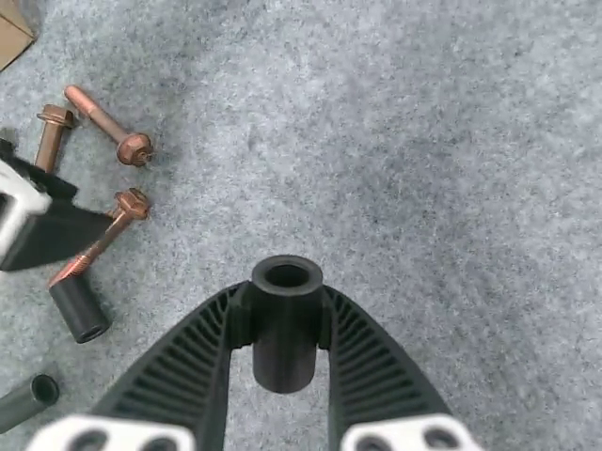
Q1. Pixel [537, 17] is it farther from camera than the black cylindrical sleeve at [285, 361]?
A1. yep

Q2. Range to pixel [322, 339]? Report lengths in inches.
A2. 4.8 inches

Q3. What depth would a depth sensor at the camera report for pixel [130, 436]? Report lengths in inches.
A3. 2.9 inches

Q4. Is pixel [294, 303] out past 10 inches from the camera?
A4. nope

